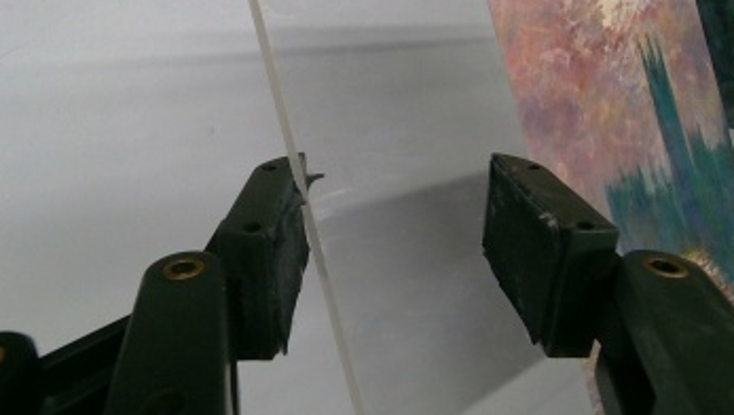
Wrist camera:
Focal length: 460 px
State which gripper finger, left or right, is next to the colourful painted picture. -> The right finger
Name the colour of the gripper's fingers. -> Black
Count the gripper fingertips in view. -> Two
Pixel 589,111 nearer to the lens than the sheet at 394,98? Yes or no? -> No.
